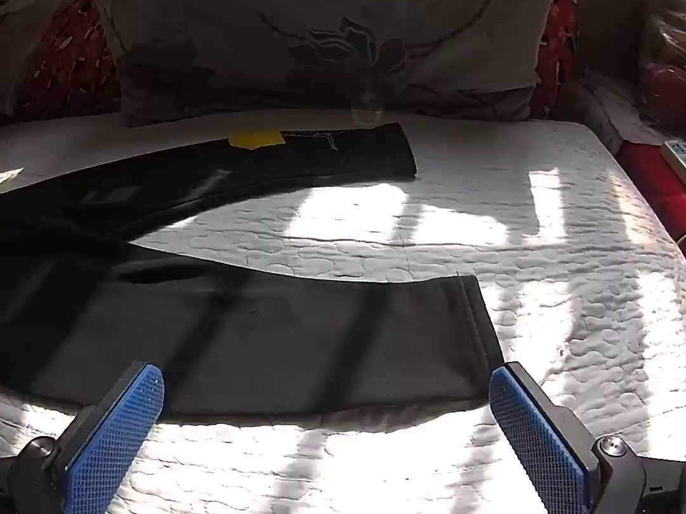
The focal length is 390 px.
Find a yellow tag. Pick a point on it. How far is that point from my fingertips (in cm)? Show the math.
Where the fingertips would meet: pixel (328, 355), depth ≈ 12.9 cm
Yellow tag: pixel (256, 139), depth ≈ 45.6 cm
Ahead = object depth - fingertip depth = 45.6 - 12.9 = 32.7 cm
Right of the fingertips ≈ -8.4 cm
Down from the fingertips ≈ -17.1 cm
Distance = √(ahead² + right² + down²) = √(32.7² + (-8.4)² + (-17.1)²) = 37.8 cm
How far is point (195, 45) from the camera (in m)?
0.464
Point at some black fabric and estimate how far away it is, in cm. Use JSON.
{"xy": [48, 305], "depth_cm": 27.7}
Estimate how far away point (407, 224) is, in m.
0.365
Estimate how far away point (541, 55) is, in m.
0.524
